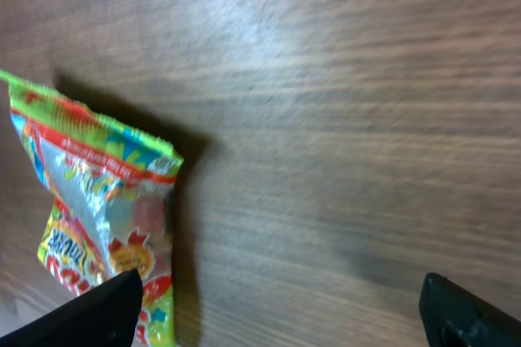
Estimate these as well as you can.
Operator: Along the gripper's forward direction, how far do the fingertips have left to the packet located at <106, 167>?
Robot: About 6.7 centimetres, forward only.
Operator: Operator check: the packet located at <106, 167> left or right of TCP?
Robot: The answer is left.
